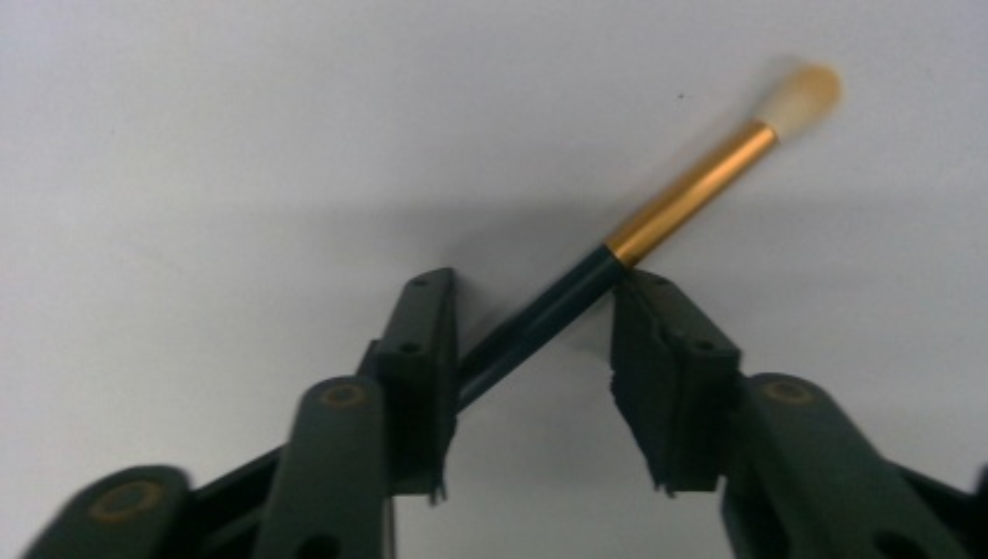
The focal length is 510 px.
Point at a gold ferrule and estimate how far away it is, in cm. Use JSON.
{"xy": [702, 182], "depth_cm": 9.7}
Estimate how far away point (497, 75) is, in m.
0.093
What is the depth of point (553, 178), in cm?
9.9
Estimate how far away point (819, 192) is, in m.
0.100
